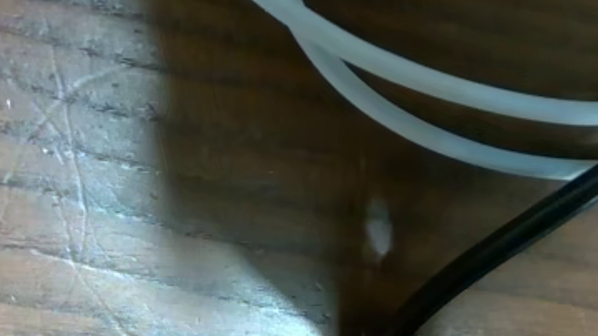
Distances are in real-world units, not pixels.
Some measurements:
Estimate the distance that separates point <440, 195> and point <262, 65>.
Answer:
3.2 centimetres
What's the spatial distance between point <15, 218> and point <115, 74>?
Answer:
2.9 centimetres
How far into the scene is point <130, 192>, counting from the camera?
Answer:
8.2 centimetres
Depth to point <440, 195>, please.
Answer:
7.9 centimetres
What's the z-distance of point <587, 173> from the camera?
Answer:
7.5 centimetres
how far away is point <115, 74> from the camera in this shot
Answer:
7.4 centimetres
